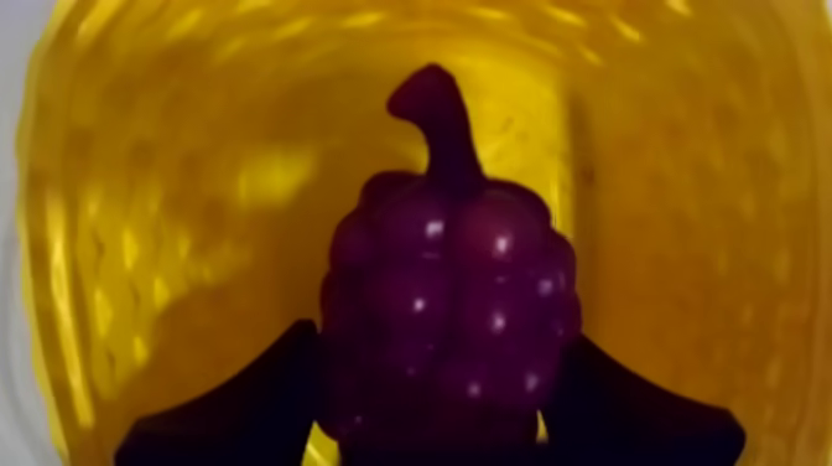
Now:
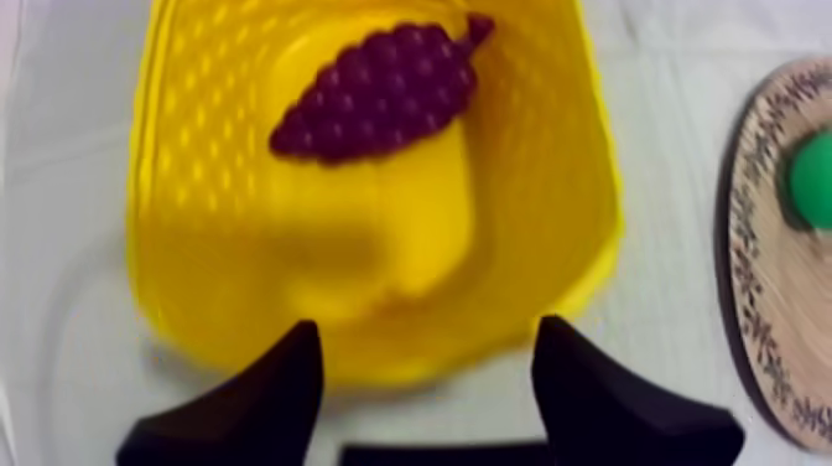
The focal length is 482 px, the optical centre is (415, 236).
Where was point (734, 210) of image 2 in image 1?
out of view
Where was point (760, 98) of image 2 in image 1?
out of view
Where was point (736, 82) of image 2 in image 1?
out of view
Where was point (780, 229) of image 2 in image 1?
out of view
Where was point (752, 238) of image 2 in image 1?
out of view
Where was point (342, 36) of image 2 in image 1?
[378, 90]
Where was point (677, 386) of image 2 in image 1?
out of view
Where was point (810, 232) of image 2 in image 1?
out of view
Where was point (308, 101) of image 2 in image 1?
[335, 280]
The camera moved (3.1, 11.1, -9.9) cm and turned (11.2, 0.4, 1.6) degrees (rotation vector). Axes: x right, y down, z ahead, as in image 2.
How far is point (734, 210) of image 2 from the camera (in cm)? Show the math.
Match in image 1: out of view, so can't triangulate
Estimated depth ≈ 25.9 cm
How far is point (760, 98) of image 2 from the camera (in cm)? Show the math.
Match in image 1: out of view, so can't triangulate
Estimated depth ≈ 26.7 cm
